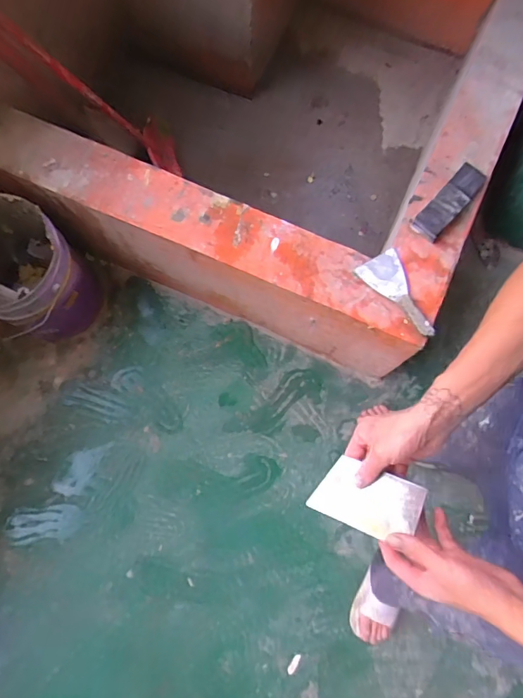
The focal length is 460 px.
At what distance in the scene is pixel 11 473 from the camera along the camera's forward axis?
1316 millimetres

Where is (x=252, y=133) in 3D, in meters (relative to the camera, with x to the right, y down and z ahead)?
(-0.031, -0.724, 1.542)

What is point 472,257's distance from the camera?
1.460 m

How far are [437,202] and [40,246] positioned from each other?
42.65 inches

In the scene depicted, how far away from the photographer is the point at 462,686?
1226 mm

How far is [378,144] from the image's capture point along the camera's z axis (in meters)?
1.505

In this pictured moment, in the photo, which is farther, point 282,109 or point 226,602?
point 282,109

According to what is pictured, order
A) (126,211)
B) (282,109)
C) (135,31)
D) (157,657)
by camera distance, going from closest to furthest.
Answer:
(126,211), (157,657), (135,31), (282,109)

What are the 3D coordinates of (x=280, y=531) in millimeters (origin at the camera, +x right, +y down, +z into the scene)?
(53, 520, 1309)

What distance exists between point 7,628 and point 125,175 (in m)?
1.215

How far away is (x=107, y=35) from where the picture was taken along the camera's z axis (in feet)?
4.576

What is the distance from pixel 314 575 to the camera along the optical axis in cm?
128.3

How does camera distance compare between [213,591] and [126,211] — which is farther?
[213,591]

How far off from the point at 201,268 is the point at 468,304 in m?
0.844

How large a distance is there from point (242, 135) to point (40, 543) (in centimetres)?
139.2

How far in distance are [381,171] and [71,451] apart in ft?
4.236

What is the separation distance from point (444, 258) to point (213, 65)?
92.0cm

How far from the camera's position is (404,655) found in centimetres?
124.5

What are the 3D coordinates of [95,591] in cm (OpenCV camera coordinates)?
(-44.6, 65.5, 123.5)

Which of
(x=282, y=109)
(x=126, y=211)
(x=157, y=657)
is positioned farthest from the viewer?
(x=282, y=109)

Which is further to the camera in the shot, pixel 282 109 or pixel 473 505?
pixel 282 109

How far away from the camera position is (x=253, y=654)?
4.014 feet

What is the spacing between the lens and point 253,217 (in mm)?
1097
